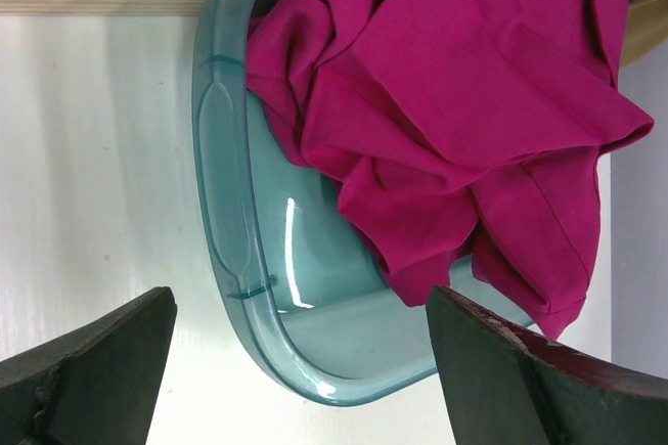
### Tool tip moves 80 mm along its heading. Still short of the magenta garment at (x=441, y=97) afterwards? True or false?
true

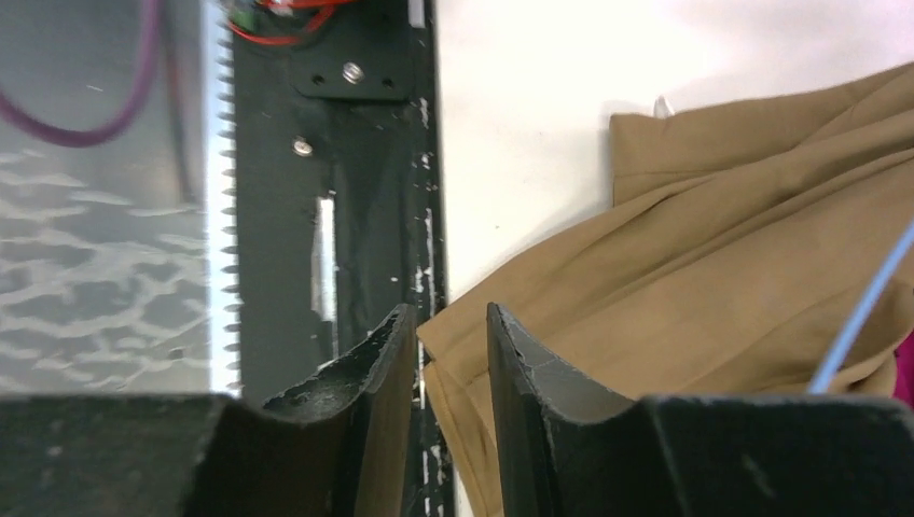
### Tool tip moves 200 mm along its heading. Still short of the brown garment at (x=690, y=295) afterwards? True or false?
false

